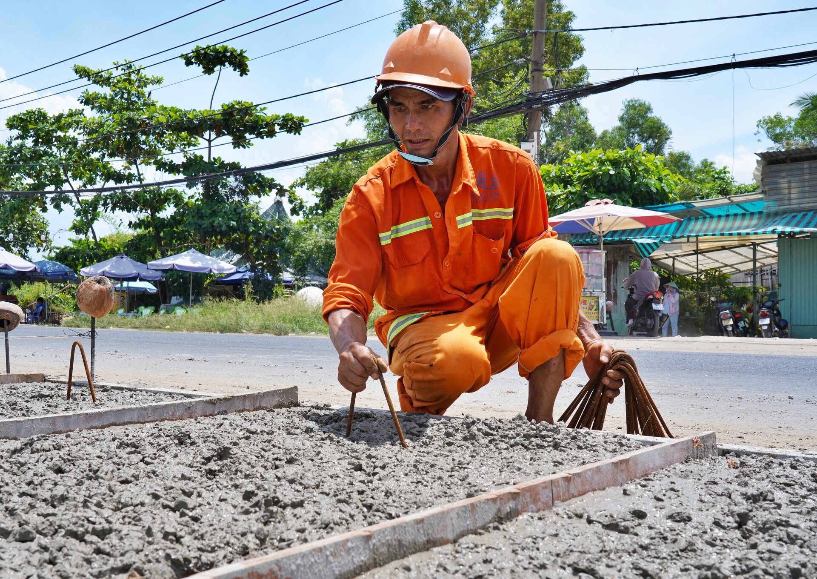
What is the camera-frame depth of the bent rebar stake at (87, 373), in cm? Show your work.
Edge pixels: (73, 342), (69, 399)
Physical size parallel to the image plane ≈ 29.0 cm
Size in the image = √((73 - 69)² + (399 - 342)²) = 57 px
Focal length ≈ 710 px
Depth = focal length × physical size / size in the image = 710 × 29.0 / 57 = 361.2 cm
